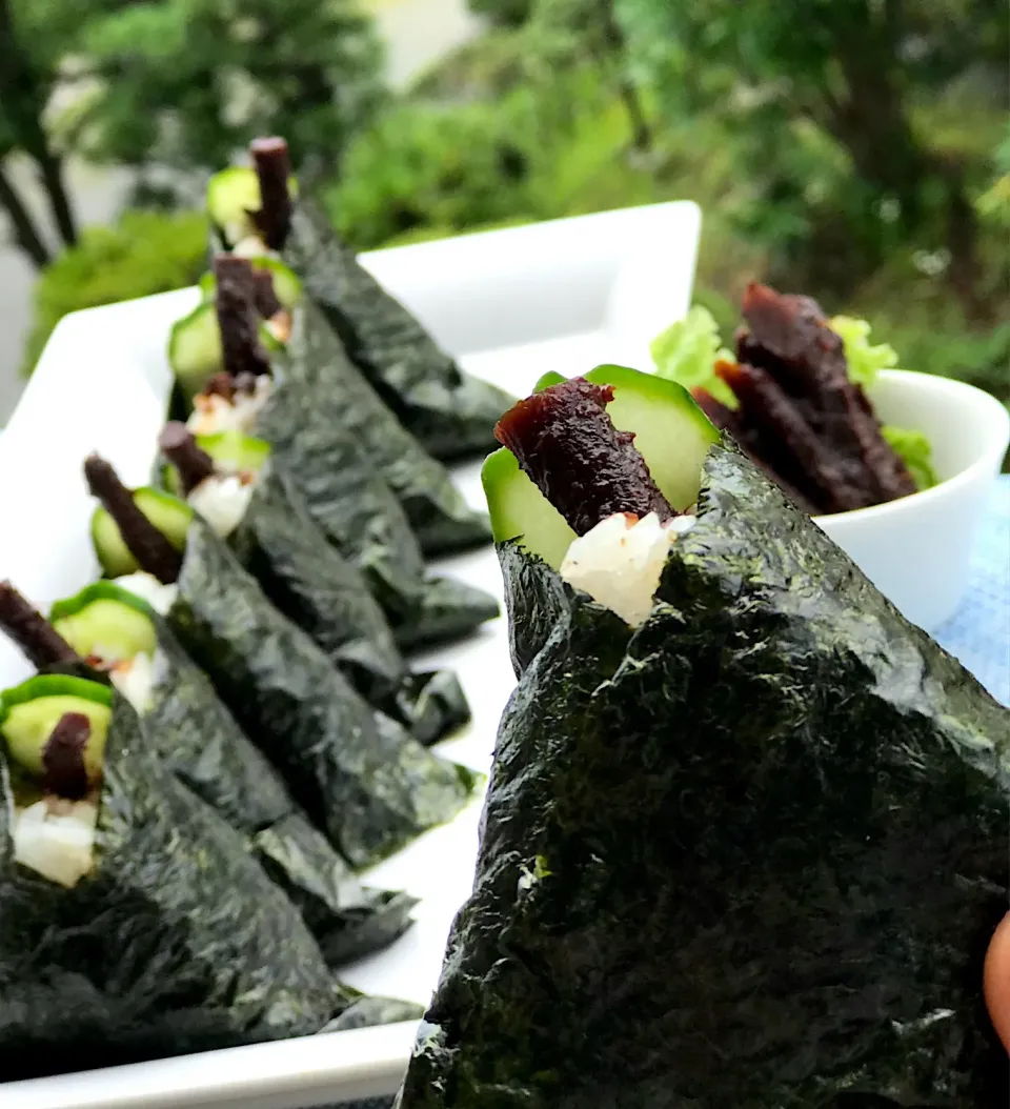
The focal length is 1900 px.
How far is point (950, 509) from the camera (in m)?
0.370
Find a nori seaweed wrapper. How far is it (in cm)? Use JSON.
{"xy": [307, 713], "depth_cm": 42.1}
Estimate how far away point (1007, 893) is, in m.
0.252
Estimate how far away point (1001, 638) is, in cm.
39.4
